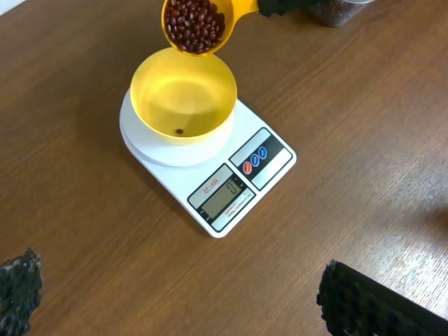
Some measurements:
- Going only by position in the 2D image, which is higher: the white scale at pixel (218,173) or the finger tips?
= The white scale at pixel (218,173).
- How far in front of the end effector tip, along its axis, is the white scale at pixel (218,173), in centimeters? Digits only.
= 26.3
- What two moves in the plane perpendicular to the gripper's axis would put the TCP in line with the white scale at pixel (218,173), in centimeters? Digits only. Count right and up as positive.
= 4.1, -9.8
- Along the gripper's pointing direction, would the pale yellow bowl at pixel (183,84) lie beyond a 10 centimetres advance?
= Yes.
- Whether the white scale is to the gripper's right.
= Yes.
